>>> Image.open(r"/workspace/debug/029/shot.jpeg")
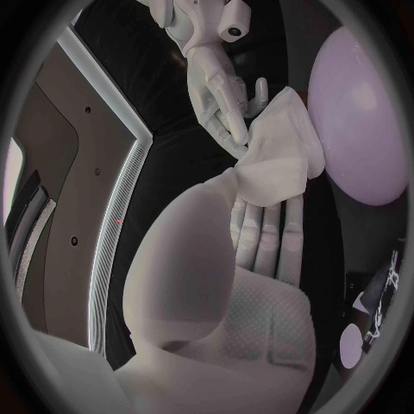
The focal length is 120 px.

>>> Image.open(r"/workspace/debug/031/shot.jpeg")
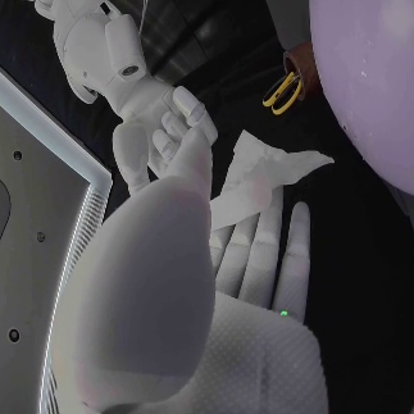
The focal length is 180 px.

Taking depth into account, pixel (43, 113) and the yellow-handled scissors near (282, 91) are 1683 mm apart.
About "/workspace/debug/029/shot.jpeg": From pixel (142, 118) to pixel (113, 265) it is 1454 mm.
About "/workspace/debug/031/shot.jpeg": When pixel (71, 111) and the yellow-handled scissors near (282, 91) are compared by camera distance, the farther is pixel (71, 111).
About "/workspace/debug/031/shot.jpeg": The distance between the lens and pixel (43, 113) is 933 mm.
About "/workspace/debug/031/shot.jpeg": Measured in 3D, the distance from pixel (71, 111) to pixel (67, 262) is 971 mm.
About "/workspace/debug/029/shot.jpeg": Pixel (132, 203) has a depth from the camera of 1135 mm.
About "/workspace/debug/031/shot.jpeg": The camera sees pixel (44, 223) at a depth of 881 mm.
